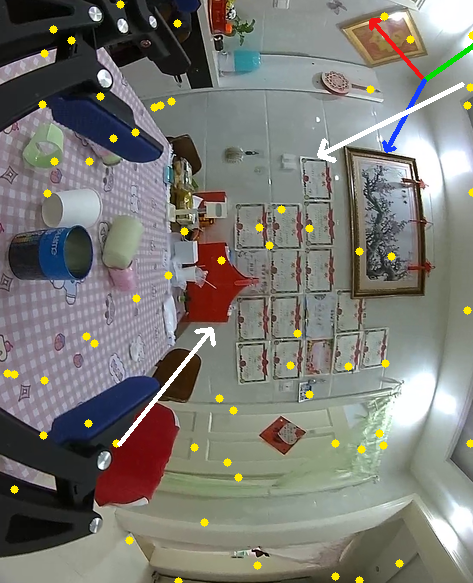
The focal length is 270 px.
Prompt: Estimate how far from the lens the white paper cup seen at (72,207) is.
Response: 33.2cm.

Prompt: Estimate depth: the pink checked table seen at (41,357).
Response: 32.5cm.

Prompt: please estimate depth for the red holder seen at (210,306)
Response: 137.0cm.

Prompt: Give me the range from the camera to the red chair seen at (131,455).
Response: 60.1cm.

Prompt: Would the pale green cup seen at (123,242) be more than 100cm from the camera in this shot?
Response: No.

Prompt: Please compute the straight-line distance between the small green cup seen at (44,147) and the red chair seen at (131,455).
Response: 73.6cm.

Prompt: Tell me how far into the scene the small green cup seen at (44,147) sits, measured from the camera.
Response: 27.2cm.

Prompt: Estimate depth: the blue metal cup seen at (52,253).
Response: 24.9cm.

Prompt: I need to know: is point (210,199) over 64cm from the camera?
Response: Yes.

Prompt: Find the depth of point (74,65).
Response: 4.3cm.

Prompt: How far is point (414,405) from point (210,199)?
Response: 209.4cm.

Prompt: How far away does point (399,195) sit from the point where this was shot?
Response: 146.5cm.

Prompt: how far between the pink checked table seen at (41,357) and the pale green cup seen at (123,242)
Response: 29.1cm.

